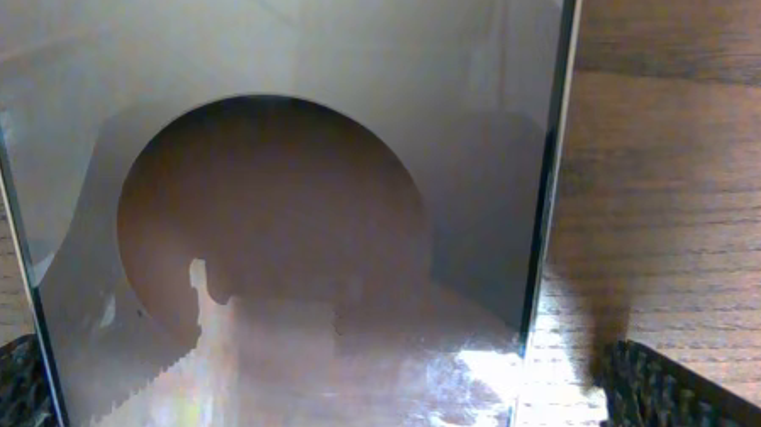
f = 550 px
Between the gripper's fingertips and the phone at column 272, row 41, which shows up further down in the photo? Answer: the gripper's fingertips
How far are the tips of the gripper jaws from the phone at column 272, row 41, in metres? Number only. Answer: 0.058
